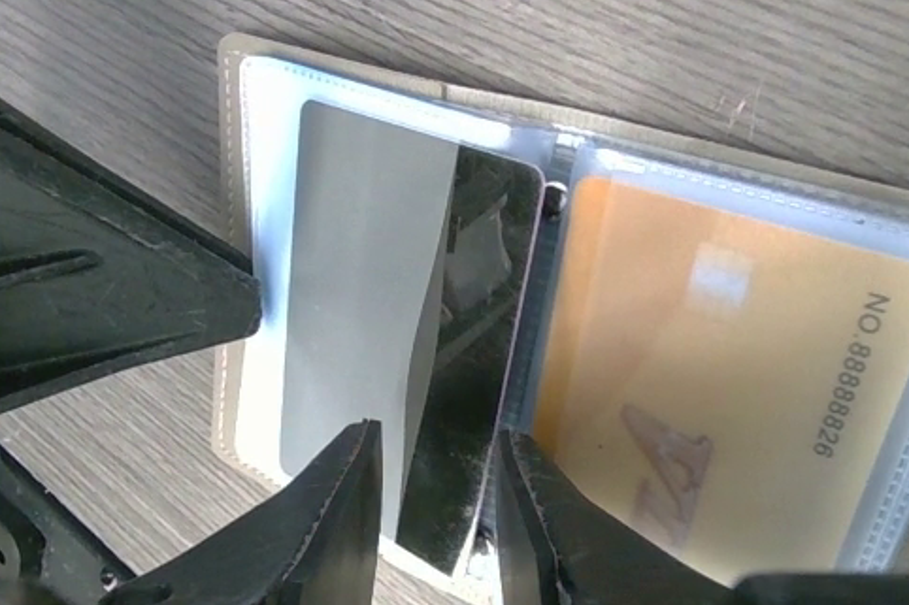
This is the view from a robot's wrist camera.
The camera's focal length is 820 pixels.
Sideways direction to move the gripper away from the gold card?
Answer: left
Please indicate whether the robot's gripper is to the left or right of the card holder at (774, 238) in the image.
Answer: left
